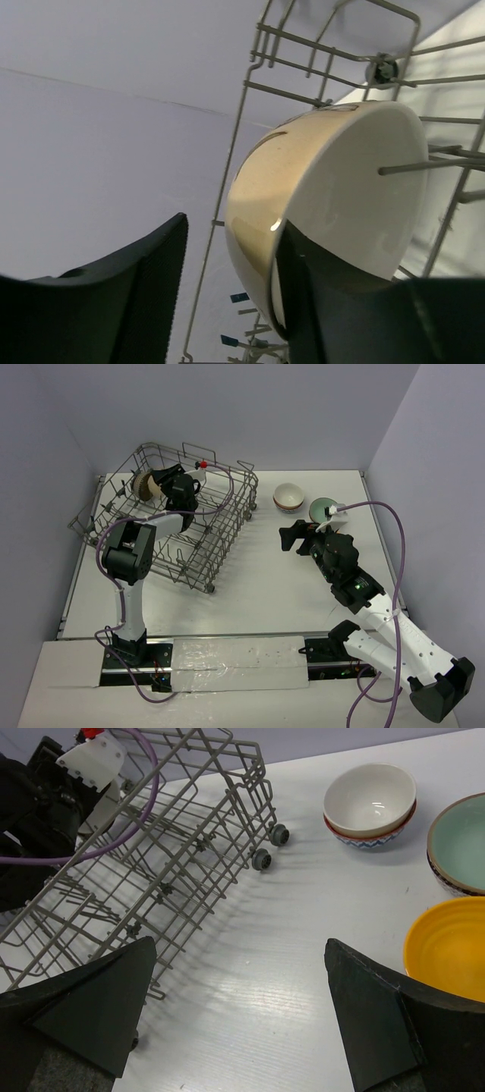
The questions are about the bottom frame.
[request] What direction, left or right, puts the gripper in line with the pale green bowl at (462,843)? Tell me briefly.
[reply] The pale green bowl at (462,843)? right.
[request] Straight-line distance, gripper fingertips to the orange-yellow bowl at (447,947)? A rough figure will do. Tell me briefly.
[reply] Around 258 millimeters, I'd say.
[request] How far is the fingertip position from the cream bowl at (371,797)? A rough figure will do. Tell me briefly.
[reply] I'd put it at 378 millimeters.
